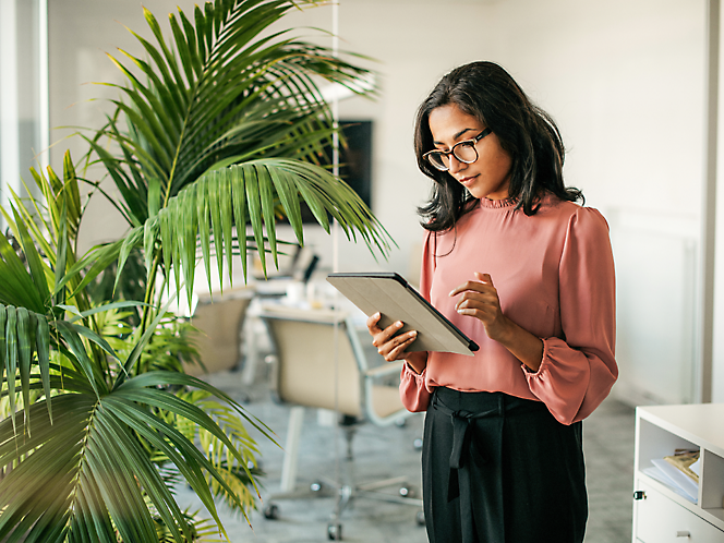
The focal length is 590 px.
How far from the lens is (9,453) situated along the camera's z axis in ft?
3.00

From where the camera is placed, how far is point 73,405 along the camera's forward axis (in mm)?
1034

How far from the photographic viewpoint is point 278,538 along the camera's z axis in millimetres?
2207

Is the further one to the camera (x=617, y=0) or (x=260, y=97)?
(x=617, y=0)

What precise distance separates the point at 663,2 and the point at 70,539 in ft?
9.00

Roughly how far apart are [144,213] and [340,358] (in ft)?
3.60

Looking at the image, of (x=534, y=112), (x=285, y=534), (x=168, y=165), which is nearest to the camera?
(x=534, y=112)

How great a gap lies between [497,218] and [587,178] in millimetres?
1500

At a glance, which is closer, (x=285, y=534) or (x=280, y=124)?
(x=280, y=124)

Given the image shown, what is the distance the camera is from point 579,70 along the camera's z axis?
244cm

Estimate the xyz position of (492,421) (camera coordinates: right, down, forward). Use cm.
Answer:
(25, 29, 114)

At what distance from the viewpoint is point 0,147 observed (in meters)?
2.27

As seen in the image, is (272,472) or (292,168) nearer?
(292,168)

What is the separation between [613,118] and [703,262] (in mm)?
714

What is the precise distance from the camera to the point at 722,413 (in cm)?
155

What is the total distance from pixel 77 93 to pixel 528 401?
6.92ft

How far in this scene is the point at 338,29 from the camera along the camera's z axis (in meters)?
2.29

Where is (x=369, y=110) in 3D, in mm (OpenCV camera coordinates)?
(28, -632, 2322)

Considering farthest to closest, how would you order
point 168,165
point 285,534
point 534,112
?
1. point 285,534
2. point 168,165
3. point 534,112

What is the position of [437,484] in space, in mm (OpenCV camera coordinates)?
(159, 447, 1238)

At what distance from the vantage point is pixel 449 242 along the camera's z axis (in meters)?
1.25

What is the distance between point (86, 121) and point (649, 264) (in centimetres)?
242

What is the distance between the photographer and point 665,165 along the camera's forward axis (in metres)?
2.50
